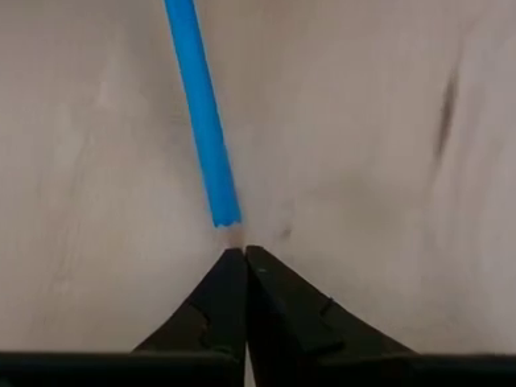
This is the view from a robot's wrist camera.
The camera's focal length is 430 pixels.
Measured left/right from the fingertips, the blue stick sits 0.2 in left.
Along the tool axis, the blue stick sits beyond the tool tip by 0.3 in.
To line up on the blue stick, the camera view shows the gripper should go up.
